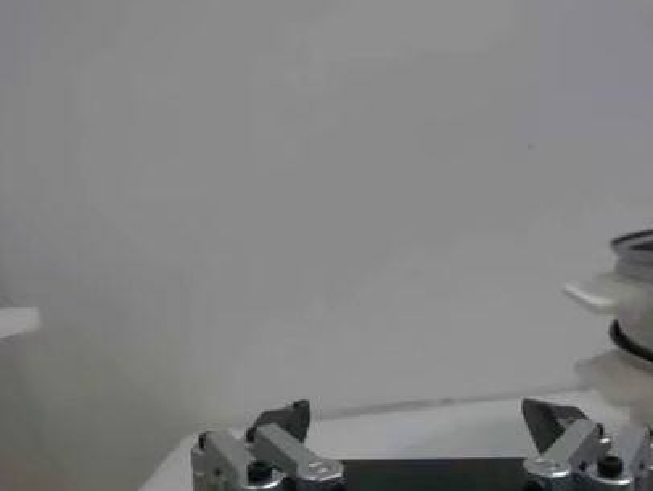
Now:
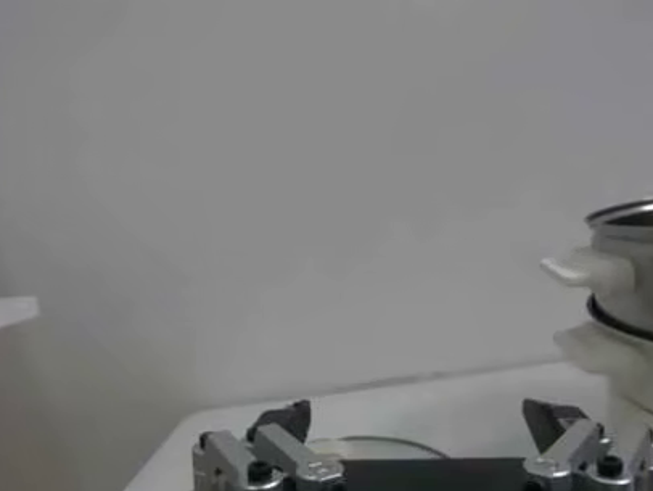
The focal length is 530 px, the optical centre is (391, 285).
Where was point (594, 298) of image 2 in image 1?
[617, 326]
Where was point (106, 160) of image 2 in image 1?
[118, 171]
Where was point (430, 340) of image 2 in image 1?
[439, 363]
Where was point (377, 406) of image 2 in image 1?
[383, 430]
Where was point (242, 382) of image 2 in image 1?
[245, 401]
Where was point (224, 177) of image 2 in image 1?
[235, 192]
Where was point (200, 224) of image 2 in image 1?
[209, 238]
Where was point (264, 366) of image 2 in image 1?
[269, 385]
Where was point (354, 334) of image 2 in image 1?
[362, 355]
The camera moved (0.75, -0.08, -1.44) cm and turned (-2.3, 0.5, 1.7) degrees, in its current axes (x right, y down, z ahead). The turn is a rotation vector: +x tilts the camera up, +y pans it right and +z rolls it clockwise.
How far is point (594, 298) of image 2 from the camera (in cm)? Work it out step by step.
Match in image 1: (617, 326)
Lens distortion: small
With the camera's turn undone = (617, 326) rotated by (2.3, -0.5, -1.7) degrees = (612, 298)
Disparity in x = 612 - 594 = 18 px
Pixels from centre = 612 - 391 = 221 px
Depth = (focal length * move right - pixels from centre * move ahead) / disparity = (530 * 0.75 - 221 * (-1.44)) / 18 = (397.5 - (-318.24)) / 18 = 715.74 / 18 = 39.8 cm
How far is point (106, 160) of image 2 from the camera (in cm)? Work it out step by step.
Match in image 1: (118, 171)
Lens distortion: small
With the camera's turn undone = (118, 171) rotated by (2.3, -0.5, -1.7) degrees = (106, 156)
Disparity in y = 156 - 160 = -4 px, too small to triangulate
Depth ~ 65.8 cm
